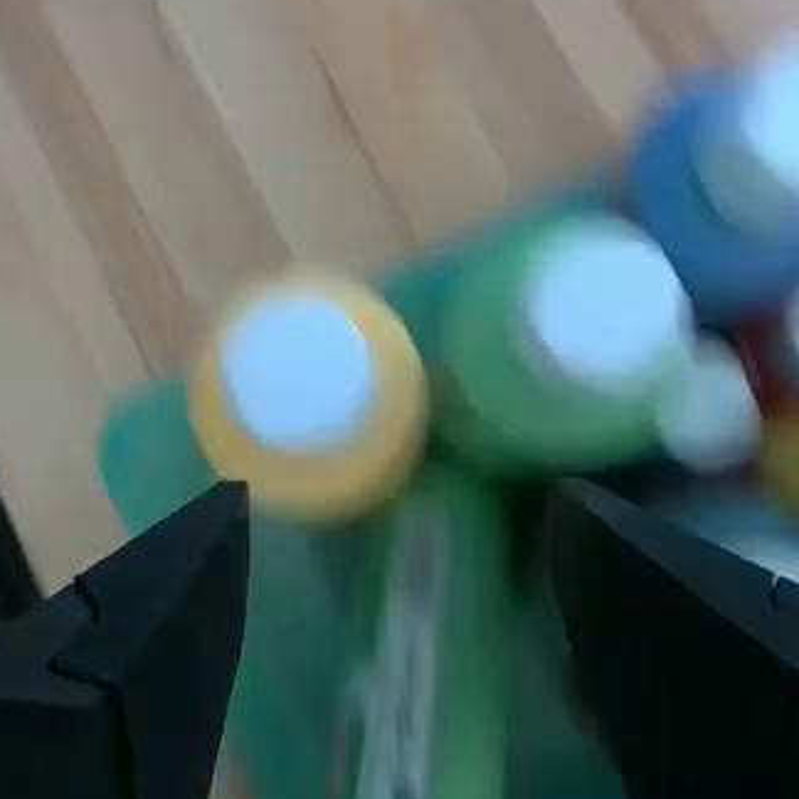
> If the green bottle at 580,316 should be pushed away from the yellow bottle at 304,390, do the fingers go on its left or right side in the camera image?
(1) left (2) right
1
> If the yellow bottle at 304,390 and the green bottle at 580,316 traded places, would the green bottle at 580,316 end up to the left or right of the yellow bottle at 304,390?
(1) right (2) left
2
